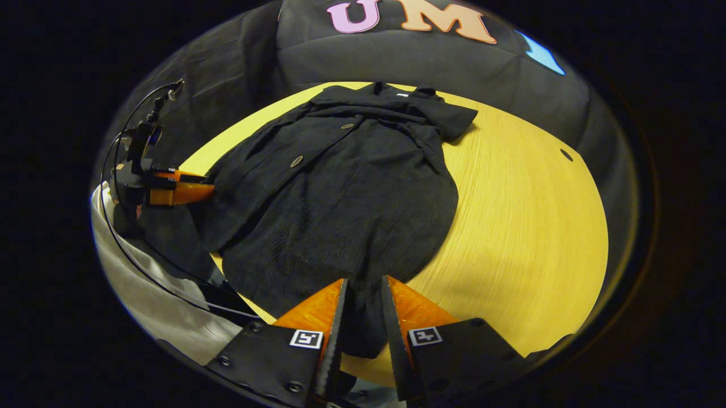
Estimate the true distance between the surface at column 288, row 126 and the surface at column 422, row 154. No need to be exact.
approx. 26 cm
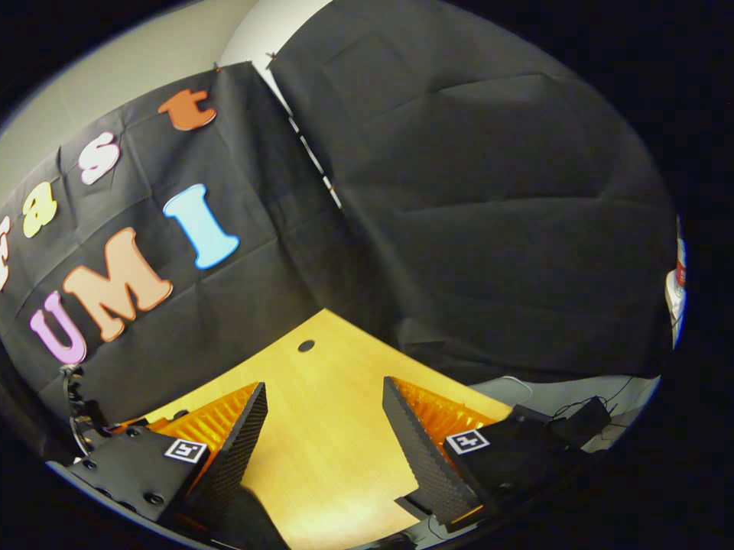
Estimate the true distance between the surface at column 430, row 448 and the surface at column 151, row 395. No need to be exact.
approx. 100 cm
